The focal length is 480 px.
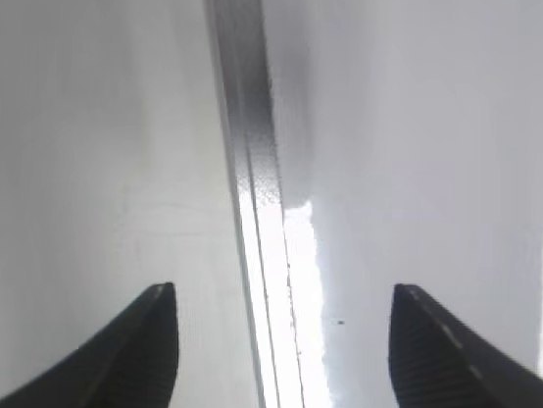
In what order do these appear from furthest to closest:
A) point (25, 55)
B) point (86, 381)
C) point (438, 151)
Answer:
point (438, 151) → point (25, 55) → point (86, 381)

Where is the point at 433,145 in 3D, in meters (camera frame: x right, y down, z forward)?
(0.061, -0.022, 0.183)

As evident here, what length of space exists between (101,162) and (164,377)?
9.2cm

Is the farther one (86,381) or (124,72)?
(124,72)

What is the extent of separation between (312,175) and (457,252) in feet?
0.229

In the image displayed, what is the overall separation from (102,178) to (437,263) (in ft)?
0.446

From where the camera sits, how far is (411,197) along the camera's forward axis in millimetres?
189

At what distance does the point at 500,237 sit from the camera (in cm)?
19.9

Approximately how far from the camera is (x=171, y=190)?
0.588 feet

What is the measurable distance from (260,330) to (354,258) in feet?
0.160

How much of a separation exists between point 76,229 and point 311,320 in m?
0.099

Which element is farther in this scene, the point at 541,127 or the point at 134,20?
the point at 541,127

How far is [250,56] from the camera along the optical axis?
16.5 centimetres

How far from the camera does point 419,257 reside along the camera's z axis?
198mm

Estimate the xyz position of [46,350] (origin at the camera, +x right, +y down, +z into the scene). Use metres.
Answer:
(-0.089, 0.058, 0.194)

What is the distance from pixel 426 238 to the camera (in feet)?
0.641

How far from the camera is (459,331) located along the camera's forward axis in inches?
3.68

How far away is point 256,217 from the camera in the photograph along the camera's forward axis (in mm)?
185

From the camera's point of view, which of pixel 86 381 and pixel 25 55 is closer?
pixel 86 381

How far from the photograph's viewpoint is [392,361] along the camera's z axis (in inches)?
4.68

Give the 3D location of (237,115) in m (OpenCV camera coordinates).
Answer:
(-0.012, -0.032, 0.171)

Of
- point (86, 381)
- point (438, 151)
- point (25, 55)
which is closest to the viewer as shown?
point (86, 381)

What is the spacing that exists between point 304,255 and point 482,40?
10.2cm
